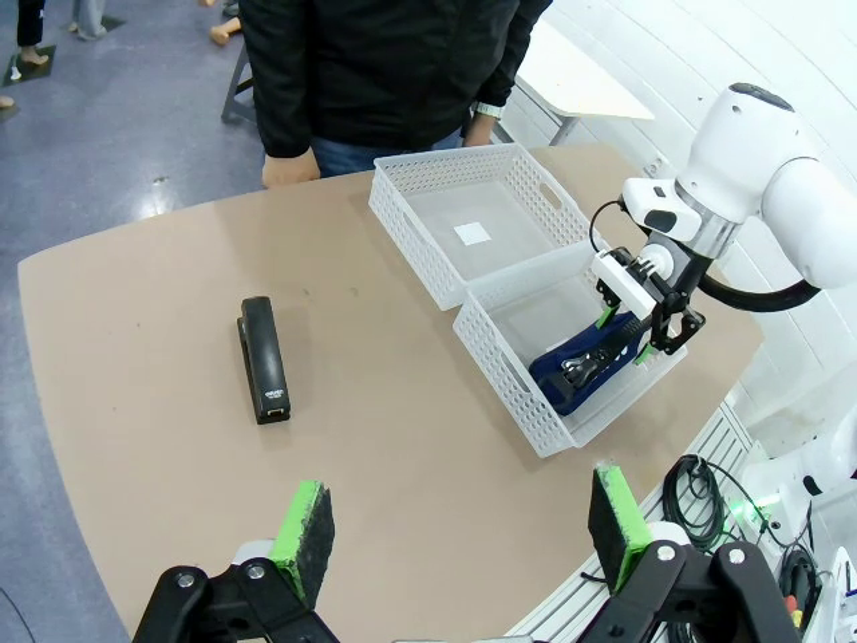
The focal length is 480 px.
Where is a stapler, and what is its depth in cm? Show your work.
Position in the image: (264, 361)
Opposite edges: (251, 297), (275, 422)
Span in the image = √((275 − 251)² + (422 − 297)²) = 127 px
True span ≈ 12.1 cm
Depth = focal length × true span / span in the image = 480 × 12.1 / 127 = 45.7 cm
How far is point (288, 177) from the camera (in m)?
0.664
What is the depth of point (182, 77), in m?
1.906
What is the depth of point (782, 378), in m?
1.798
